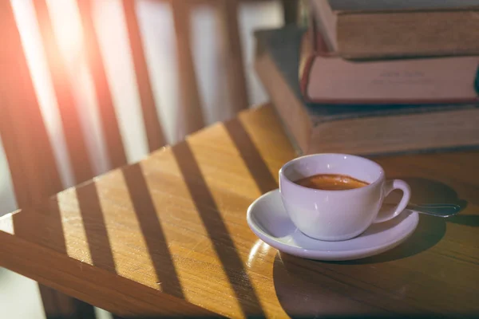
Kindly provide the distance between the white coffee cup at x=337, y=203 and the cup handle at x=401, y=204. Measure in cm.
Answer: About 5.8 cm.
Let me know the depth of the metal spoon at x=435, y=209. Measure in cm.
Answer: It's 65.8 cm away.
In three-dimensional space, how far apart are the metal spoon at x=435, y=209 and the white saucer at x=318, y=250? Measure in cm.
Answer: Straight line: 11.5 cm.
